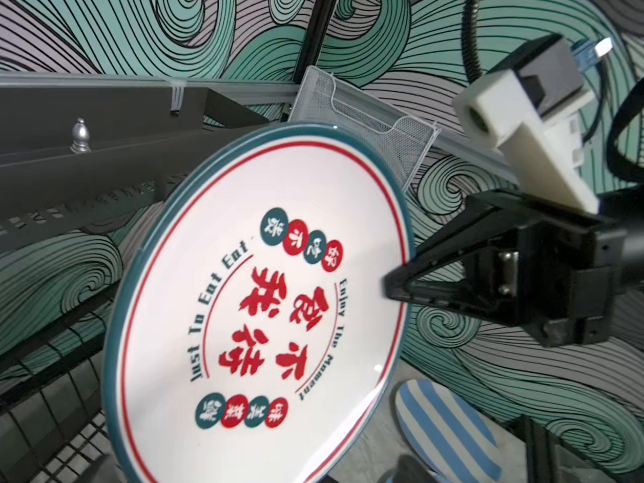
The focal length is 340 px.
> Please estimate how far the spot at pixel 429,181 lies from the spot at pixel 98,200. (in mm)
The distance is about 643 mm.
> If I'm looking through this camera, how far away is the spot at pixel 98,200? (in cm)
Roughly 25.4 cm.
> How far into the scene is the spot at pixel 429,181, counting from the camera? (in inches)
About 30.0 in from the camera.
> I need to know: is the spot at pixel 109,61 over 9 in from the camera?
Yes.
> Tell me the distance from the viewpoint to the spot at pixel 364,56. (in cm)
Depth: 74.3 cm.
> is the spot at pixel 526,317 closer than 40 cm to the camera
Yes.
